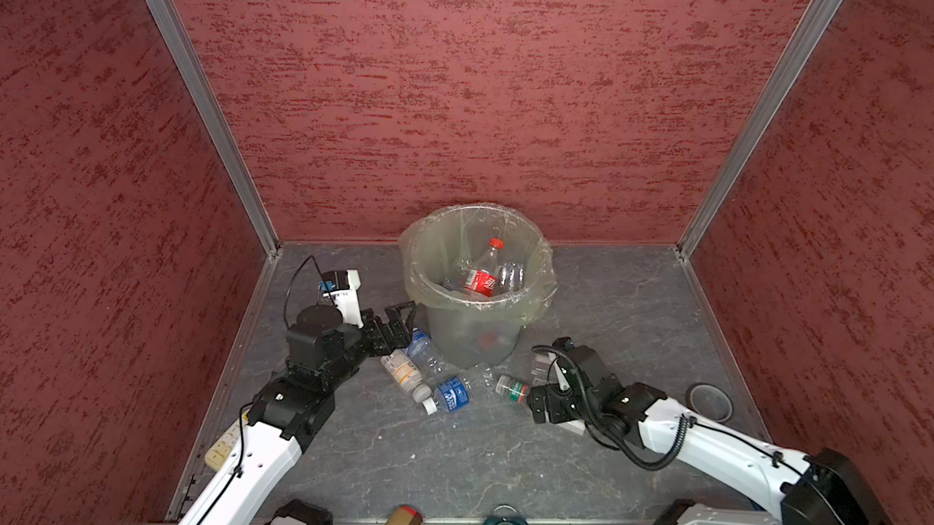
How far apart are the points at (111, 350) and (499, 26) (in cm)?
87.8
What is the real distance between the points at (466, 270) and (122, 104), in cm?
68.3
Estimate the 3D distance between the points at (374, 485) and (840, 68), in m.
1.145
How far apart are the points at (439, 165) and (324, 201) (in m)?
0.339
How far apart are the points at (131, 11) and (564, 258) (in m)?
1.047
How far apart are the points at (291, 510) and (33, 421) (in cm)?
36.1
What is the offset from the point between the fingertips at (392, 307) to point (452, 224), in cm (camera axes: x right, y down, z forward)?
10.1, -16.7, 15.6
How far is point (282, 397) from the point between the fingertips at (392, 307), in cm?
26.1
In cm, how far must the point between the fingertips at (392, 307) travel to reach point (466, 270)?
26.5
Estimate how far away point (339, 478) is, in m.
0.843
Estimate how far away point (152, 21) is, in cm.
79.5
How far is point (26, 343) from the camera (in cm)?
56.7
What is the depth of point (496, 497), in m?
0.822
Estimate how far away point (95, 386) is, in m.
0.673
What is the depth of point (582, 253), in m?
1.223
